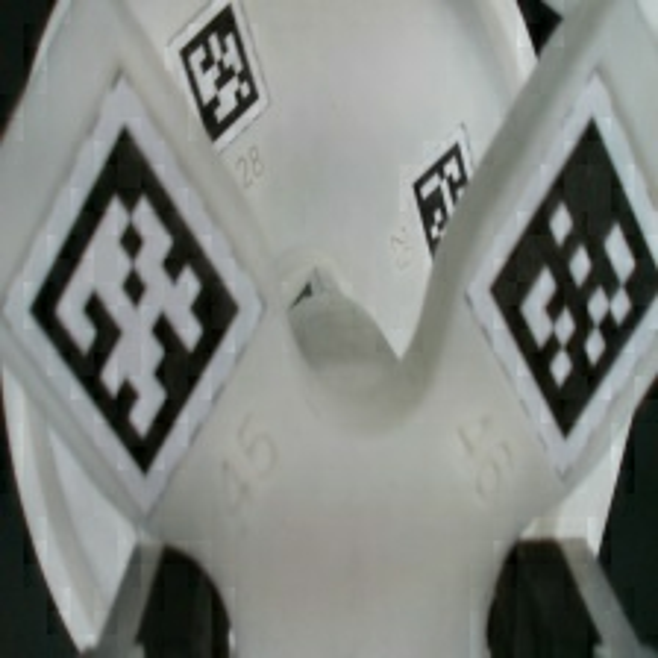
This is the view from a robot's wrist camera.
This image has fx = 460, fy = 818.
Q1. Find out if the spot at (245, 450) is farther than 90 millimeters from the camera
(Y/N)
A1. N

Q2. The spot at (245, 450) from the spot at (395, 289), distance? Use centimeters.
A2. 11.9 centimeters

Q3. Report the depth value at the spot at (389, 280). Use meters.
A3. 0.178 meters

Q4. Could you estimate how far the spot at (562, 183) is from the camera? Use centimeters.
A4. 6.0 centimeters

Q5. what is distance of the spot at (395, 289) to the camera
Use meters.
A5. 0.179 meters

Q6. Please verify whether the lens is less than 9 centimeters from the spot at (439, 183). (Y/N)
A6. N

